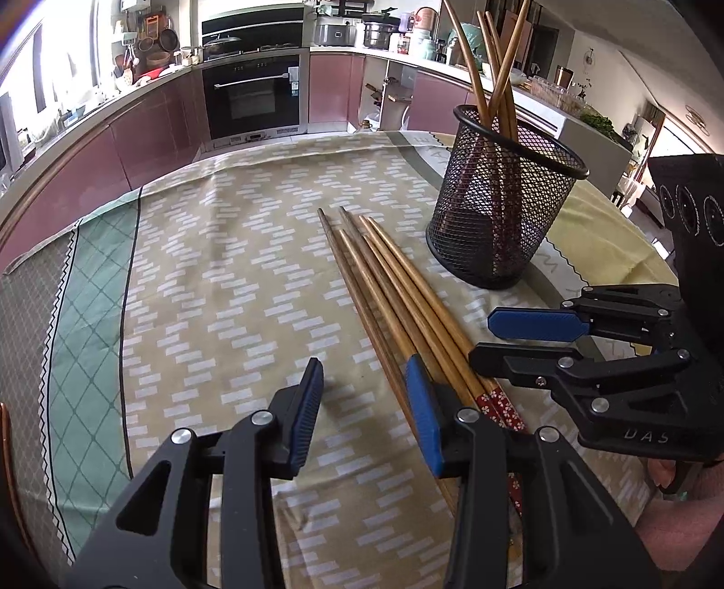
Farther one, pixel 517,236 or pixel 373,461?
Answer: pixel 517,236
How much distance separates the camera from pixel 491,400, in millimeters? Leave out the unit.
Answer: 120
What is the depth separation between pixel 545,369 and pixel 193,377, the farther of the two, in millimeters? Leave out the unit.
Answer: 22
